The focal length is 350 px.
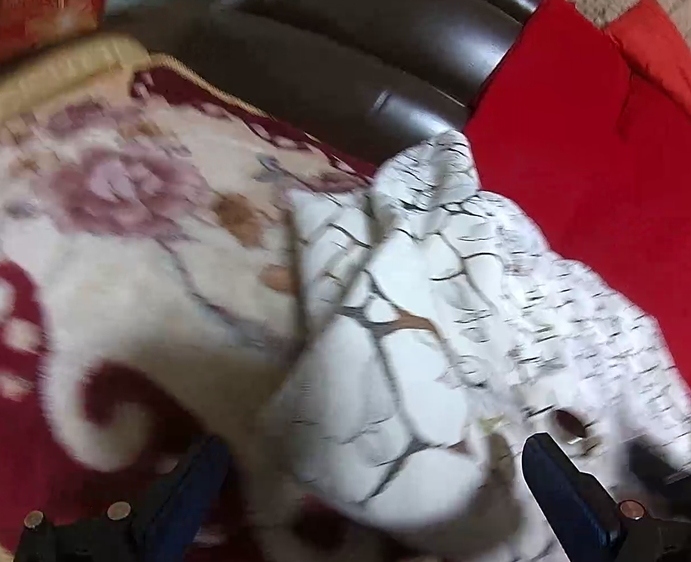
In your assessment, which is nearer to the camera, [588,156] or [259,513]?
[259,513]

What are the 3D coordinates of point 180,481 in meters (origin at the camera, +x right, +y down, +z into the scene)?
(-0.046, 0.052, 0.075)

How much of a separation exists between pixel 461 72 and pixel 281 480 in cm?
52.9

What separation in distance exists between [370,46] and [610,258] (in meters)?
0.48

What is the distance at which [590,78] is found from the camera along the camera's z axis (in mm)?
395

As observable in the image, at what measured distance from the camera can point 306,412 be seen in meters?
0.10

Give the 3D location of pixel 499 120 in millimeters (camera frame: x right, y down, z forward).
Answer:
(202, -228, 410)

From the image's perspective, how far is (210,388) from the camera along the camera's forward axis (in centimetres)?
13.7

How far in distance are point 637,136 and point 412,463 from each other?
647 mm

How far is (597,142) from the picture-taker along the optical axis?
40.9cm

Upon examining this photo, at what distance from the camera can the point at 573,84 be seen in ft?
1.30

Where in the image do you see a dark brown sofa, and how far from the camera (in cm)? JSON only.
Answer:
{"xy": [351, 47], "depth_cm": 43.2}

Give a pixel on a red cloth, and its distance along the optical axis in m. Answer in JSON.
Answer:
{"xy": [618, 217], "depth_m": 0.421}

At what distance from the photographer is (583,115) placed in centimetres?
40.4

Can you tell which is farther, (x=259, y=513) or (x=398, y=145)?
(x=398, y=145)

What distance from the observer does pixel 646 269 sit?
1.395 ft

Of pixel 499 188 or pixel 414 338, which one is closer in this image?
pixel 414 338

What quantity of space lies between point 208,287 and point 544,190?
0.45 metres

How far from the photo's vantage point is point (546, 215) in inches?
16.96
